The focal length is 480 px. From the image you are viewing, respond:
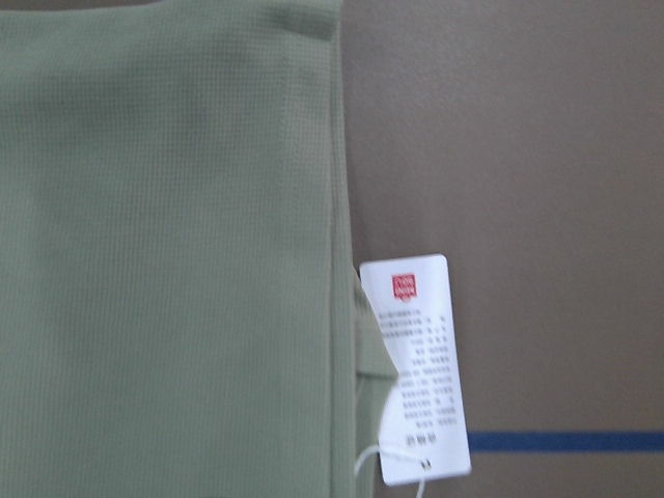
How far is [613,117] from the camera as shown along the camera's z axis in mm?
232

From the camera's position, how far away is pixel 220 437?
8.06 inches

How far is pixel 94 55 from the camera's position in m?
0.216

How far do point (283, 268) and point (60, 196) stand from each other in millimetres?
103

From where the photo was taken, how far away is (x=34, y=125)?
21.2 centimetres

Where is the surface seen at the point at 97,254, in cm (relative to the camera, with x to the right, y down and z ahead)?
(-10.3, 0.3, 21.0)

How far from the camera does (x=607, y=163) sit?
0.230m

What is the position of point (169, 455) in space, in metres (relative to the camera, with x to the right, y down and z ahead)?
(-0.069, 0.089, 0.204)

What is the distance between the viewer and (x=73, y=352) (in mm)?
205

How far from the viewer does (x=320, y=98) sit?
221 mm

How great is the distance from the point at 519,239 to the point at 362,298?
0.259 feet

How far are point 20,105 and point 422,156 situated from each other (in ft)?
0.598

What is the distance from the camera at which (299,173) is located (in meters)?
0.218

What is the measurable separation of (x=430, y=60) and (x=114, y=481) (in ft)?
0.766

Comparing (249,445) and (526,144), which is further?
(526,144)

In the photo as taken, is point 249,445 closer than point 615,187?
Yes

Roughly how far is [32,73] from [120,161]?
5.6 centimetres

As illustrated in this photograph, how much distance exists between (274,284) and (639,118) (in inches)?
7.61

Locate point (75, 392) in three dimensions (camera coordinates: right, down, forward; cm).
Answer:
(-11.0, 6.2, 20.4)

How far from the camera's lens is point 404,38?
22.6 centimetres
